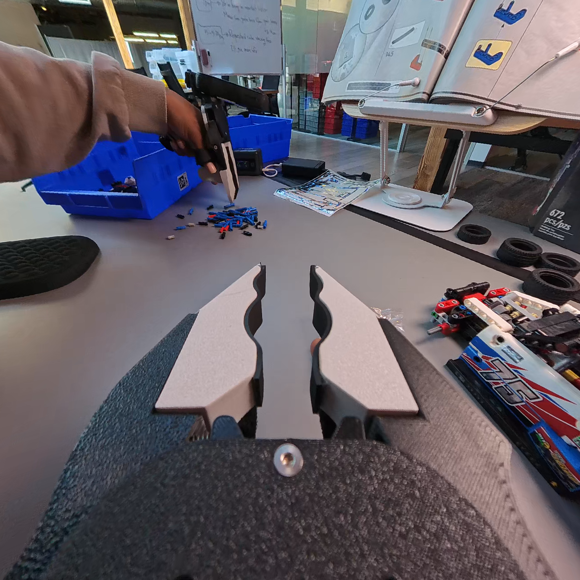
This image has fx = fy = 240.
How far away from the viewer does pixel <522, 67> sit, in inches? 11.1 inches
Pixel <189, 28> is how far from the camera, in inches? 163.8 inches
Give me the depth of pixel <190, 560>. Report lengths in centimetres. 3.8 centimetres
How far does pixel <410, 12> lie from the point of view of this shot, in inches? 14.3 inches
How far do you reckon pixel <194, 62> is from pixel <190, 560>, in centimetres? 483.8 centimetres
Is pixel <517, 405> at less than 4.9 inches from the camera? nope
